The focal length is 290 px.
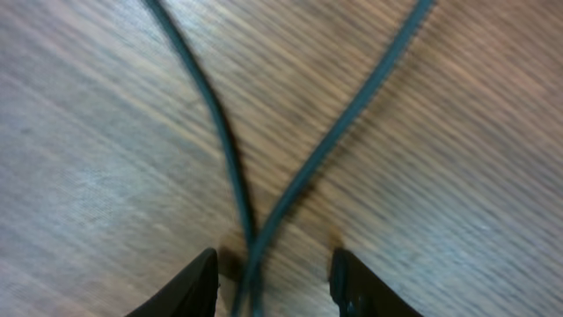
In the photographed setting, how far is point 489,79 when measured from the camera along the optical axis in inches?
3.26

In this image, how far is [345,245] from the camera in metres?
0.096

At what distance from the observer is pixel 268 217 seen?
3.76 inches

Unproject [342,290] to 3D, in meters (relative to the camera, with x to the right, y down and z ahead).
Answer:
(0.019, 0.040, 0.085)

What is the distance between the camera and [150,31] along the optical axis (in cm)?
8.5

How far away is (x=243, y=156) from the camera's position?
92 millimetres

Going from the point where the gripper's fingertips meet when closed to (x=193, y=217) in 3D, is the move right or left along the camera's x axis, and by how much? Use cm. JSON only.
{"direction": "left", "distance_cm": 2.9}

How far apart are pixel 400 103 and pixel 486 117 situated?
26 millimetres

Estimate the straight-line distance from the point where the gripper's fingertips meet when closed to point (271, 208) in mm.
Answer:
18

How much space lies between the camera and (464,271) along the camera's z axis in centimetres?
9.6

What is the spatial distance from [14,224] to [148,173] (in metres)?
0.056

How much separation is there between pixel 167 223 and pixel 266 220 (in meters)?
0.034

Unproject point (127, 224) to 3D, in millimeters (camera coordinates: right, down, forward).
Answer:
(-53, 24, 99)

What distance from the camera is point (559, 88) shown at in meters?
0.082

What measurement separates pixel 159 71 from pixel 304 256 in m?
0.077

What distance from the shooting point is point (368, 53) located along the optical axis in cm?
8.3

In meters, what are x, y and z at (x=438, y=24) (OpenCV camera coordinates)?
(0.046, -0.038, 0.081)

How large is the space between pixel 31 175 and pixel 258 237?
81 mm

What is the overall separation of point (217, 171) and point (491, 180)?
0.286 feet

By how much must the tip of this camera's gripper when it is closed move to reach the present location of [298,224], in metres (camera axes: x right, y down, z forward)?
(0.007, -0.013, 0.001)

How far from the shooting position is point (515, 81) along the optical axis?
83 millimetres
